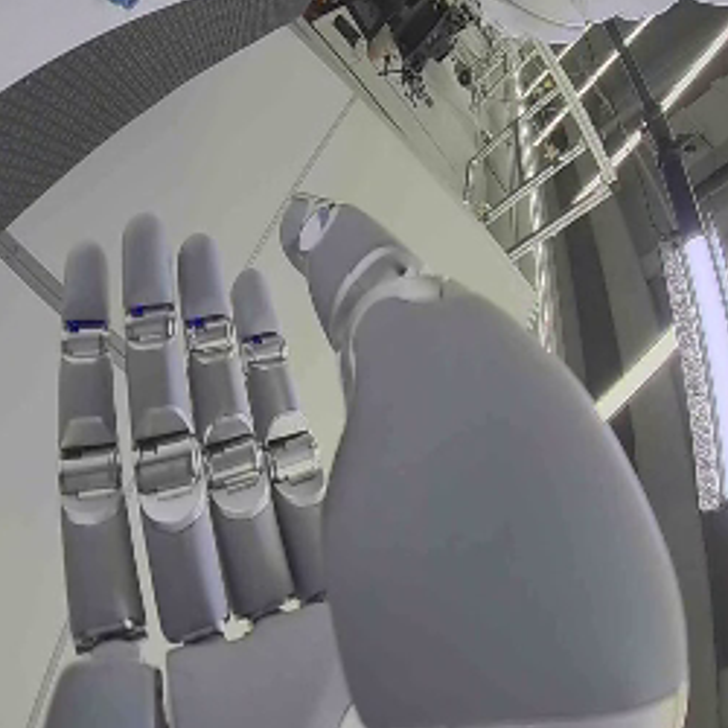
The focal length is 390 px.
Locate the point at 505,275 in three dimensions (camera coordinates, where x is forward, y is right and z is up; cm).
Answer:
(140.0, 52.6, 26.6)

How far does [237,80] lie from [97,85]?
0.993m

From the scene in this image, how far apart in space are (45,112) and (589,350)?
2967mm

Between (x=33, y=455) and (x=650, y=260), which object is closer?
(x=33, y=455)

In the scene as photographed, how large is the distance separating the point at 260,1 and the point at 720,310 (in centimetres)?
80.0

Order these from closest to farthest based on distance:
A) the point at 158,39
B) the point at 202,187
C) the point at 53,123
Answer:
the point at 53,123 < the point at 158,39 < the point at 202,187

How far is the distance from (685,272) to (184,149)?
125.1 cm

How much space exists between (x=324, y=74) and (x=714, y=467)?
1.446 metres

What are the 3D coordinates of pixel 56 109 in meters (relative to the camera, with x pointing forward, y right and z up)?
(0.233, -0.246, 0.163)

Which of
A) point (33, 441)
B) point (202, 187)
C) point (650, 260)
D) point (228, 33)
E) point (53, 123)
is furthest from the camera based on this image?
point (650, 260)

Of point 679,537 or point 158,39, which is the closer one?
point 158,39

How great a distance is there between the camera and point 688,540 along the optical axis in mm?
1634

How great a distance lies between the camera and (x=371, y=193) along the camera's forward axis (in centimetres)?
142.0

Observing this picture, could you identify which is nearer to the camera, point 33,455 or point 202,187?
point 33,455

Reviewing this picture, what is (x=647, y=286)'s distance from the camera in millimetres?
2250

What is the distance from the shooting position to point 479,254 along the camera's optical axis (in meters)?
1.399

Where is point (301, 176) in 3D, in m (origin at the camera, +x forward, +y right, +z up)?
(1.347, -0.226, 0.541)

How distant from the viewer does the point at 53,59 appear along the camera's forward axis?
19.2 cm

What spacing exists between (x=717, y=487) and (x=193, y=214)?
52.41 inches

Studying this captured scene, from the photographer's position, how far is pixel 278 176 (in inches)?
50.66

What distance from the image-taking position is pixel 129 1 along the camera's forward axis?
191 millimetres

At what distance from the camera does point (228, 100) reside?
3.587 feet

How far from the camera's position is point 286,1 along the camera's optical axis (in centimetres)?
54.7
